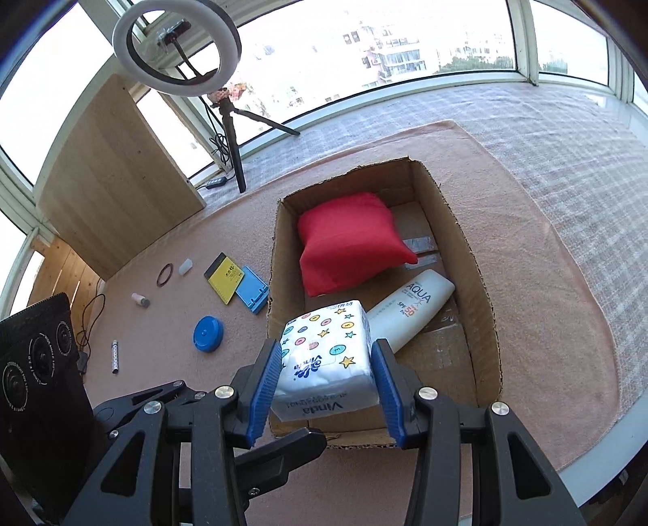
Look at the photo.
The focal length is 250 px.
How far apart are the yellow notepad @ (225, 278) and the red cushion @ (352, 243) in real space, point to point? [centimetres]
I'd say 21.5cm.
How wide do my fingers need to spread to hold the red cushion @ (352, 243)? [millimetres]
100mm, roughly.
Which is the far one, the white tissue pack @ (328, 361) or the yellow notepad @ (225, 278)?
My answer is the yellow notepad.
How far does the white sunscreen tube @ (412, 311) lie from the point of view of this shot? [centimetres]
19.9cm or so.
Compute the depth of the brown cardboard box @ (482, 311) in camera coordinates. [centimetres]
Its depth is about 15.7cm.
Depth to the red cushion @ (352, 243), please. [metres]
Estimated at 0.221m.
